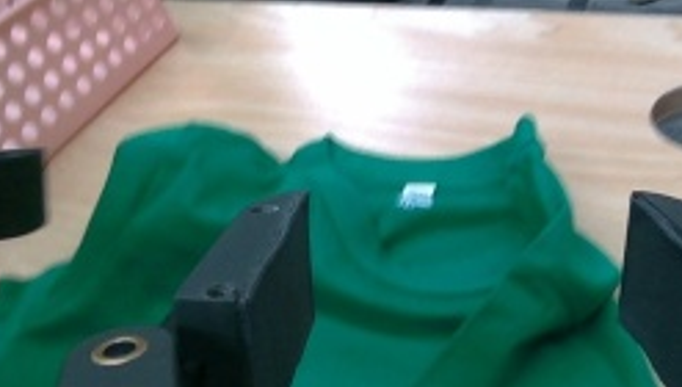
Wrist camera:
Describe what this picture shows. A green shirt lies on a light wooden table in front of a gripper's black fingers, with a pink perforated container at the upper left.
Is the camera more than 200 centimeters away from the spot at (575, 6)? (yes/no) No
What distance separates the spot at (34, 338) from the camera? ~26.6 centimeters
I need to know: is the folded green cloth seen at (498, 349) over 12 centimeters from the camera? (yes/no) Yes
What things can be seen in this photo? green shirt, pink perforated container, wooden table, black gripper fingers
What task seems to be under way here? handling a garment, perhaps folding it
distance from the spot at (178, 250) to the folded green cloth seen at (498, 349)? ~14.0 centimeters
